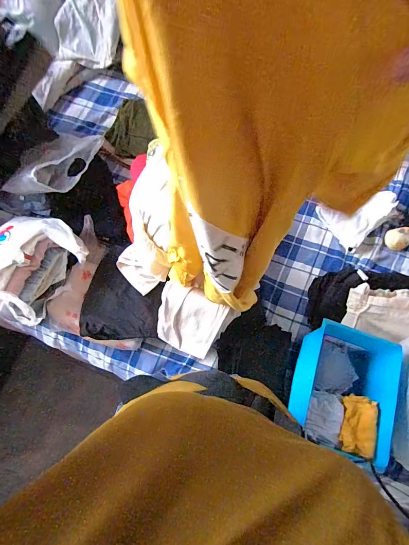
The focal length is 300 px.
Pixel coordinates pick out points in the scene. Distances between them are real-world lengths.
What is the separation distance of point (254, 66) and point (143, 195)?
543mm

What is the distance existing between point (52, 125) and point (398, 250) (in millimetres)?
1177

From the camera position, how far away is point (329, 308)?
2.744ft

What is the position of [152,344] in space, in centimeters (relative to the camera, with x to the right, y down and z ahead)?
(-14.1, 19.3, 78.5)

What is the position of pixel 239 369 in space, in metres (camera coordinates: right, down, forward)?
(0.089, 0.253, 0.772)

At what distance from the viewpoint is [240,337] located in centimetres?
78.8

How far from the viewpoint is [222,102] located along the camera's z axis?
0.809 feet

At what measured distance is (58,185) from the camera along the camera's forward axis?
791 mm

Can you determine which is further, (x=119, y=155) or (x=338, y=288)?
(x=119, y=155)

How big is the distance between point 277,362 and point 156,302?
13.78 inches

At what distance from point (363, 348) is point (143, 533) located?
69.8cm

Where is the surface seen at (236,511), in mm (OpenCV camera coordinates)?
(20, 149, 178)

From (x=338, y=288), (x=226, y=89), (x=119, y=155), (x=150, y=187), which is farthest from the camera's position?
(x=119, y=155)

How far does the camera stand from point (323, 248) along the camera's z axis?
0.934m

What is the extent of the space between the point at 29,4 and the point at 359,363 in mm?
1475

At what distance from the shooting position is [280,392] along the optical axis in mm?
760

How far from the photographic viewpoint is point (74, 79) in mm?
1125

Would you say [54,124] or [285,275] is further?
[54,124]

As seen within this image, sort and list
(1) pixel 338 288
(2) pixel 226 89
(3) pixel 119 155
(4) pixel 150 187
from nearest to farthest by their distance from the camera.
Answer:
(2) pixel 226 89 < (4) pixel 150 187 < (1) pixel 338 288 < (3) pixel 119 155

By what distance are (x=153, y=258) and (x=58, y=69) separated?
82.4cm

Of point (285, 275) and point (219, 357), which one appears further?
point (285, 275)

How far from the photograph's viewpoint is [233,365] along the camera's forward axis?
2.532 ft

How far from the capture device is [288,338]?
2.598 feet
